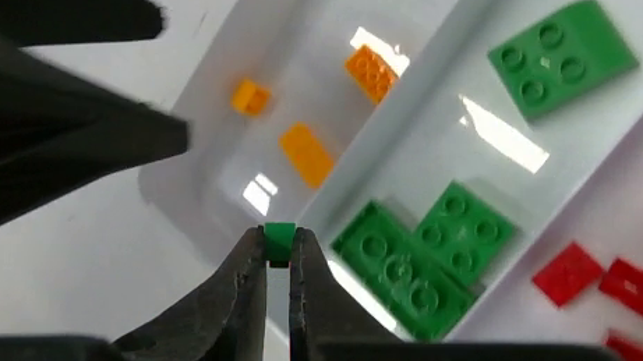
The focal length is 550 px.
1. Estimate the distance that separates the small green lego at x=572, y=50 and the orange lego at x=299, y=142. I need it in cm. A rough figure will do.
around 13 cm
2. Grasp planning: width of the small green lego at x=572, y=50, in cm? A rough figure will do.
around 3 cm
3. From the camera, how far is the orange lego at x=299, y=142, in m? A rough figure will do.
around 0.28 m
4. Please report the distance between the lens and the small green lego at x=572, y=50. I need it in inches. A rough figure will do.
around 8 in
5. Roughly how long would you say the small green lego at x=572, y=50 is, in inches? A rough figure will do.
around 2 in
